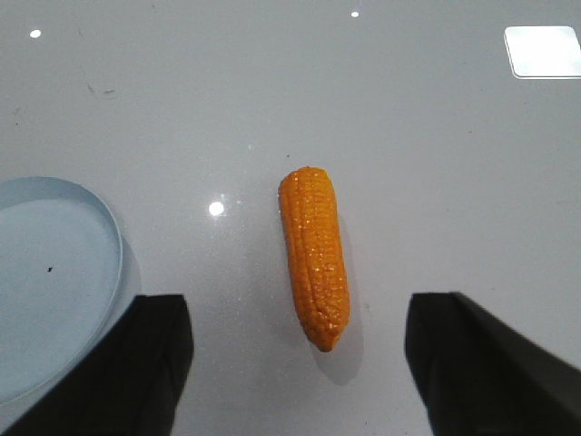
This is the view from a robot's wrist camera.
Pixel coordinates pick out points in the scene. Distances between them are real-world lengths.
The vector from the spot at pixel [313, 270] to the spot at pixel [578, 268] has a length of 20 centimetres.
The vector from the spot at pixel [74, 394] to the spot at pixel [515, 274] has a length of 33 centimetres.
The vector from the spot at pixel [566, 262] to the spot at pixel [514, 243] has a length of 4 centimetres.
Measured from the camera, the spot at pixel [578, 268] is 33 centimetres away.
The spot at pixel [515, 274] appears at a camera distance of 33 centimetres.
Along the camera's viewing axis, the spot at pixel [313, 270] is 29 centimetres out.
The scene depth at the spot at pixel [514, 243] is 34 centimetres.
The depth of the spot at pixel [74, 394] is 8 centimetres.
